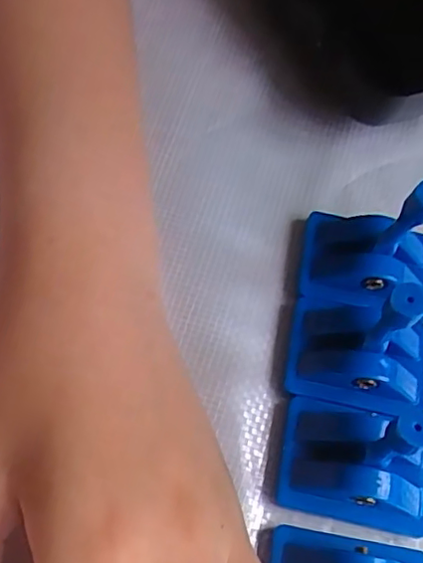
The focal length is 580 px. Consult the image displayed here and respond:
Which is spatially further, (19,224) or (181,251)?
(181,251)

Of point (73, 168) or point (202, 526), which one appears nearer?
point (202, 526)

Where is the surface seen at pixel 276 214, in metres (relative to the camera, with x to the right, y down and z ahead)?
(0.023, -0.024, 0.220)

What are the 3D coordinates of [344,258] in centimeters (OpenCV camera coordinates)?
(4.3, -0.7, 20.2)

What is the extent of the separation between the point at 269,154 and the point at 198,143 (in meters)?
0.028

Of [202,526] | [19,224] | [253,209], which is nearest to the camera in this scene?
[202,526]

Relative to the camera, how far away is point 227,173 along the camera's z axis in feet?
0.730

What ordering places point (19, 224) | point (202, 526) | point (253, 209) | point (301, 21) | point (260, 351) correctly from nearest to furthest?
1. point (202, 526)
2. point (19, 224)
3. point (260, 351)
4. point (253, 209)
5. point (301, 21)

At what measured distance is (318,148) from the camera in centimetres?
23.8

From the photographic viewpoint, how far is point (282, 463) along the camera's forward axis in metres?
0.171

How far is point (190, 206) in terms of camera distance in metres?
0.211

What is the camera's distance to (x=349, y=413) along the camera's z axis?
0.563ft

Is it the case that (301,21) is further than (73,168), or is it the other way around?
(301,21)

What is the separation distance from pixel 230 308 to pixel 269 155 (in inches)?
2.73

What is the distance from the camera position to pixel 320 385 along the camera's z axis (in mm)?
181

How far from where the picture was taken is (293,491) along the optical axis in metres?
0.166

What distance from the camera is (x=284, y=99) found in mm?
248

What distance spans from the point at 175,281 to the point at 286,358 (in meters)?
0.044

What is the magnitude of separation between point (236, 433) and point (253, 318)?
40 mm

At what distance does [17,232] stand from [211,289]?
7.1cm

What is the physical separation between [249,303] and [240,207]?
39mm

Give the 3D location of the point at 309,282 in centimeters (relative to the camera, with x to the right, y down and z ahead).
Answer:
(3.2, 0.1, 20.3)

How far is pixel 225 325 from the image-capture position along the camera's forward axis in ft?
0.632
